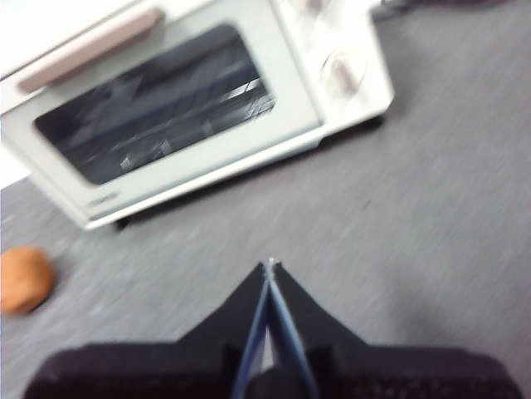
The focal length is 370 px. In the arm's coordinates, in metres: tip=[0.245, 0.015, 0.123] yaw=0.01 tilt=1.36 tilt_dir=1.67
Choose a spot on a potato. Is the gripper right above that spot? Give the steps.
Potato: pixel (25, 278)
Spot straight below the gripper: below the picture
Gap right in the picture ≈ -0.307 m
Gap up in the picture ≈ 0.175 m
Picture right, in the arm's axes = (cos(yaw), sin(yaw)) = (cos(0.01), sin(0.01)) = (1.000, 0.010)
Picture up, in the arm's axes = (-sin(yaw), cos(yaw)) = (-0.010, 1.000)
Move = gap right × picture right + gap up × picture up = -0.307 × (1.000, 0.010) + 0.175 × (-0.010, 1.000) = (-0.309, 0.172) m
Goal = tip + move = (0.245, 0.015) + (-0.309, 0.172) = (-0.064, 0.187) m
Distance to move = √((-0.309)² + 0.172²) = 0.354 m
Lined up (within 0.02 m)? 0.354 ≥ 0.02, so no
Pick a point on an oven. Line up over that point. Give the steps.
Oven: pixel (192, 109)
Spot straight below the gripper: below the picture
Gap right in the picture ≈ -0.082 m
Gap up in the picture ≈ 0.241 m
Picture right, in the arm's axes = (cos(yaw), sin(yaw)) = (cos(0.01), sin(0.01)) = (1.000, 0.010)
Picture up, in the arm's axes = (-sin(yaw), cos(yaw)) = (-0.010, 1.000)
Move = gap right × picture right + gap up × picture up = -0.082 × (1.000, 0.010) + 0.241 × (-0.010, 1.000) = (-0.084, 0.240) m
Goal = tip + move = (0.245, 0.015) + (-0.084, 0.240) = (0.161, 0.255) m
Distance to move = √((-0.084)² + 0.240²) = 0.254 m
Lined up already (within 0.02 m)? 0.254 ≥ 0.02, so no
